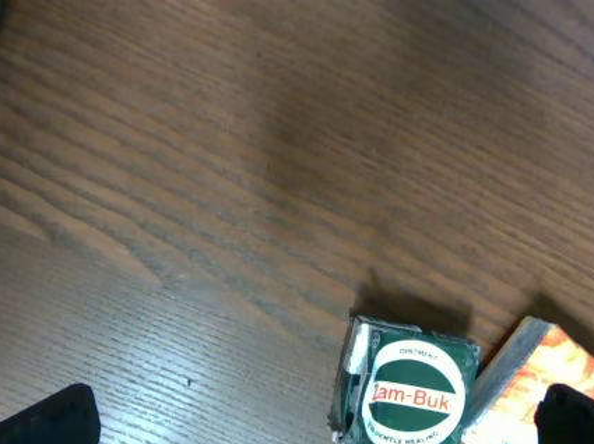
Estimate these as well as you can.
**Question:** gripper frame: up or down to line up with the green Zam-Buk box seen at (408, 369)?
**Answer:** down

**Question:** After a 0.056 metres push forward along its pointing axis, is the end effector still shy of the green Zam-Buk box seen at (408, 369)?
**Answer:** yes

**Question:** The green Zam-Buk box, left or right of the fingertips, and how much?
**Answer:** 0.046 metres to the right

